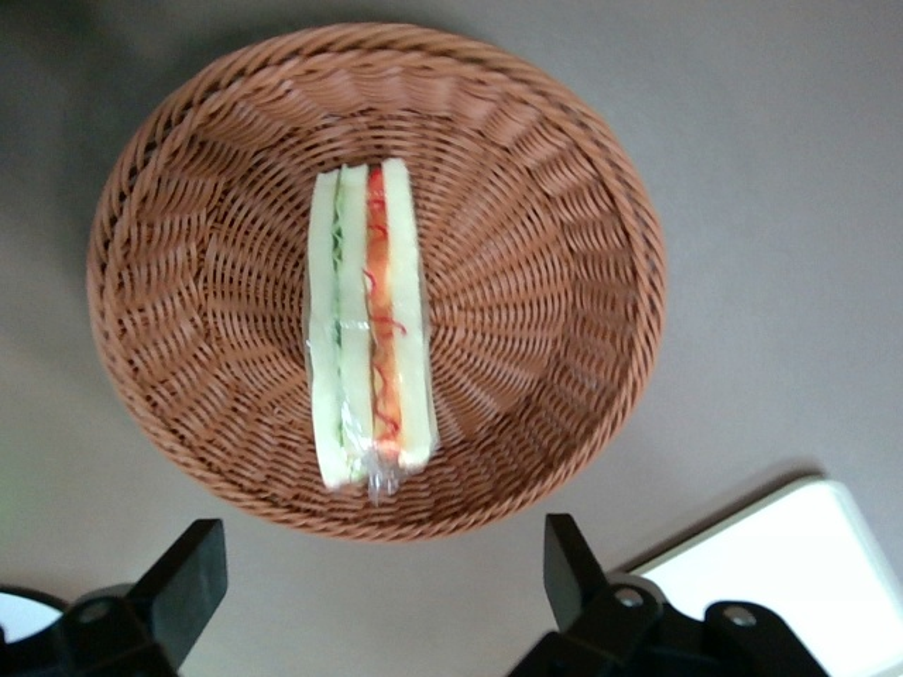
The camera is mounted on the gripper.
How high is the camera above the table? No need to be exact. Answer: 31 cm
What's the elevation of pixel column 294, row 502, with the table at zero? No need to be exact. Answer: 5 cm
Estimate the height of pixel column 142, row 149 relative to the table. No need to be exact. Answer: 5 cm
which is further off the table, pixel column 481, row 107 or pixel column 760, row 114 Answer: pixel column 481, row 107
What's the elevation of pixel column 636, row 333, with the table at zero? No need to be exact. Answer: 6 cm
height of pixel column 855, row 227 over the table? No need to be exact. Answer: 0 cm
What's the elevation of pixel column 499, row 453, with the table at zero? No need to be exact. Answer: 3 cm
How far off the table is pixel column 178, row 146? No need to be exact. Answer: 5 cm
